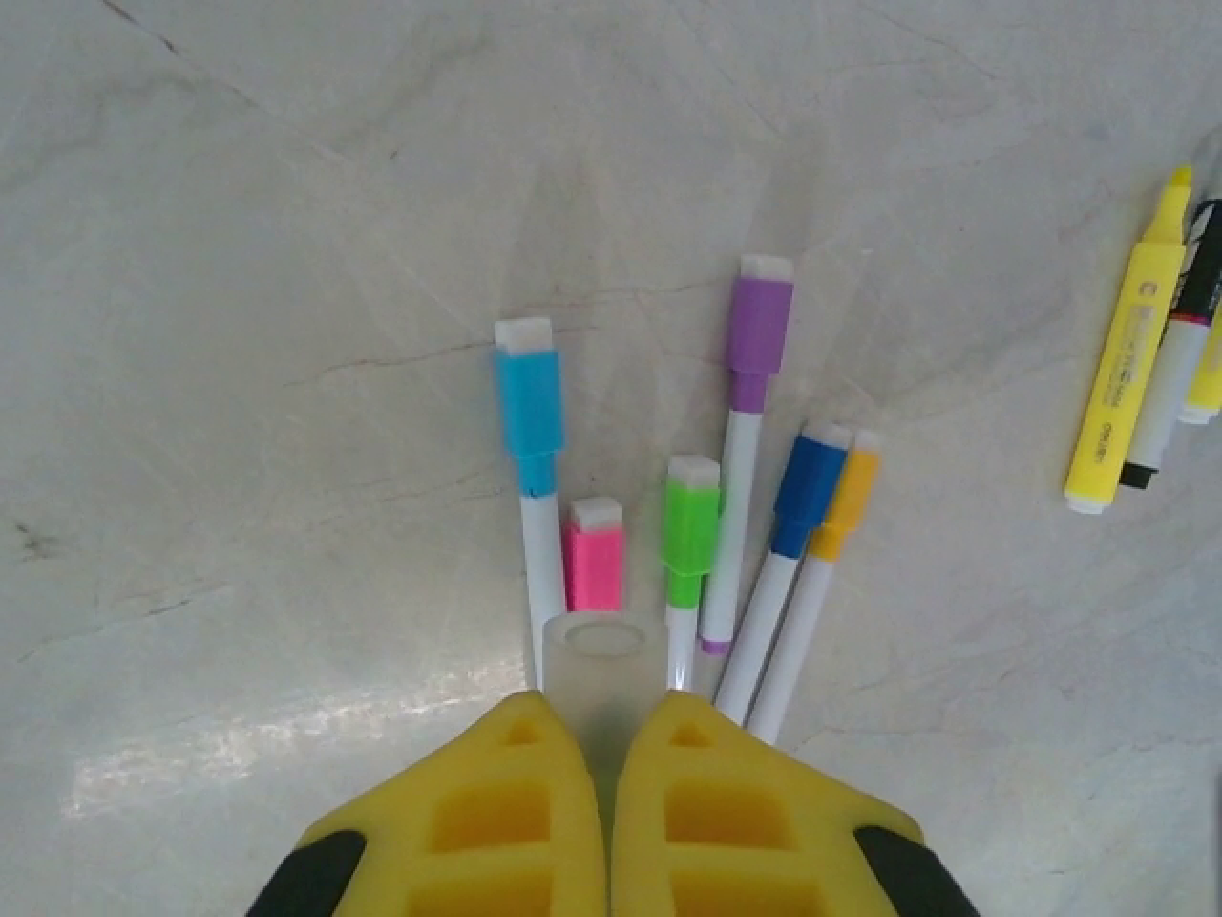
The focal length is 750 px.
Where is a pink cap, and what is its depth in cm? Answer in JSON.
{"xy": [594, 558], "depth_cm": 19.0}
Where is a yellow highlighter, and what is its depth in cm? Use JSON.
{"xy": [1127, 363], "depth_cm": 26.6}
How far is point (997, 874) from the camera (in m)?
0.342
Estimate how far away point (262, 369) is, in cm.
15.4
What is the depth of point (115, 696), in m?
0.158
